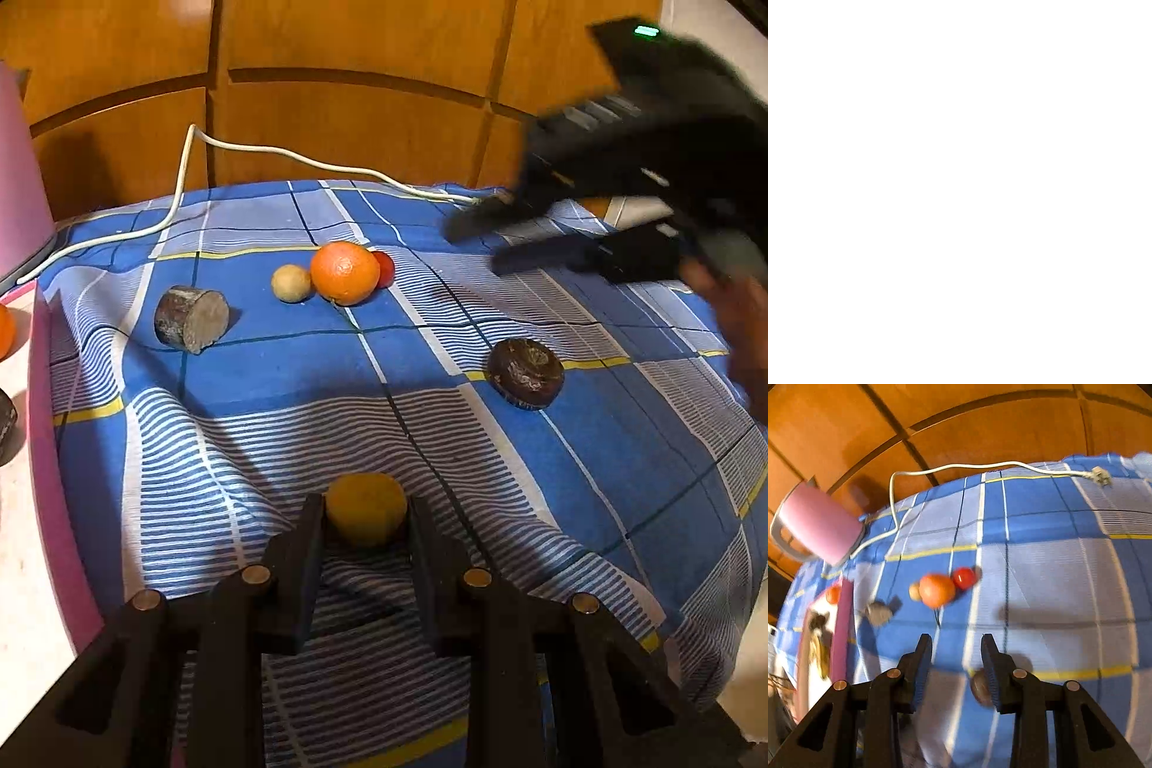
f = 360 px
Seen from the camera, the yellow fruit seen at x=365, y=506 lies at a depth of 10.7 centimetres.
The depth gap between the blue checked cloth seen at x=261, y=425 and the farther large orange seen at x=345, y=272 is 5.6 centimetres.
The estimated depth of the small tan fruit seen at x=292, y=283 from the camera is 20.0 centimetres.
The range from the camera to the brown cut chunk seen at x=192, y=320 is 15.0 centimetres.
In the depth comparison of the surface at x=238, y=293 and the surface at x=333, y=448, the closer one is the surface at x=333, y=448.
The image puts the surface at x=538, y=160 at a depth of 8.8 centimetres.
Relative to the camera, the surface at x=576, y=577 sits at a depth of 9.9 centimetres.
